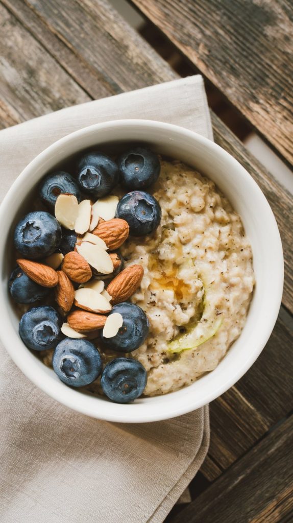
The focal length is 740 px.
Can you estimate how wide the almond sliver located at (96, 257) actually is?
about 0.4 inches

how long is the almond sliver located at (96, 257) actually, not in the image
about 0.7 inches

How long is the whole almond located at (125, 283) in actual size?
about 0.8 inches

Planning a pinch grasp on the whole almond located at (125, 283): how wide is it?
about 0.4 inches

